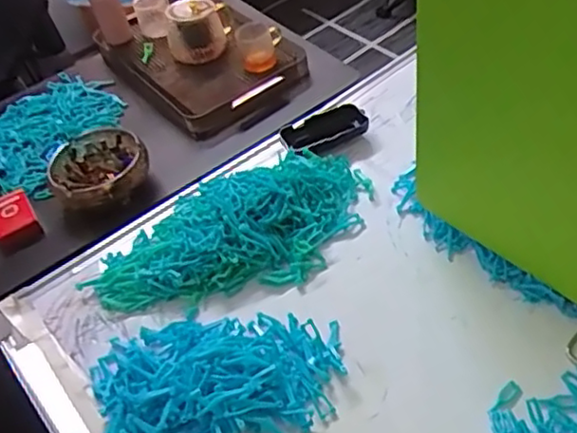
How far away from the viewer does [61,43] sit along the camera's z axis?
1.937m

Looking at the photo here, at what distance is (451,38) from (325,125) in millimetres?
277

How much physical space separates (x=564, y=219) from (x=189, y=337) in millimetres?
415

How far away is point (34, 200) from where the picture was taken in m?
1.036

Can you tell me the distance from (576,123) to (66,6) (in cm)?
157.3

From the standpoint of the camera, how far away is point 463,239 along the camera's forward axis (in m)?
0.644

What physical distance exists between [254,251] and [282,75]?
480mm

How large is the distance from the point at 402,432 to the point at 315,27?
5.173 ft

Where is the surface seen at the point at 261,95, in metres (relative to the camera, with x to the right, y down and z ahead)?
(-0.043, -0.198, 1.036)

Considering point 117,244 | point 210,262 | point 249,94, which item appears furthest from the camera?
point 249,94

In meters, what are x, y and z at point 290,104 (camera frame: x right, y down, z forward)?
(0.005, -0.189, 1.070)

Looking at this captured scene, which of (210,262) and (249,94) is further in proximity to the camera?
(249,94)

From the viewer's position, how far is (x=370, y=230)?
68.1 centimetres

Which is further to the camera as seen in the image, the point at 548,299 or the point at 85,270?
the point at 85,270

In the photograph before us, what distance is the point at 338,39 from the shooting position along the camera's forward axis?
75.23 inches

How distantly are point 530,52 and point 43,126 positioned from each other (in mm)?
882

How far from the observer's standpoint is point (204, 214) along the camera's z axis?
67.8 cm

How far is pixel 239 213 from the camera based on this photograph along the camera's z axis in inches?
26.33

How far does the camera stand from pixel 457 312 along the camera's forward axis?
1.966 ft

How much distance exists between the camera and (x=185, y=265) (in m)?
0.657

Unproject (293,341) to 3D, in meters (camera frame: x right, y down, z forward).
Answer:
(0.006, 0.116, 0.594)

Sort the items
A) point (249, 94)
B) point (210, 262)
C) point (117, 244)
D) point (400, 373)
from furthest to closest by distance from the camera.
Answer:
point (249, 94), point (117, 244), point (210, 262), point (400, 373)
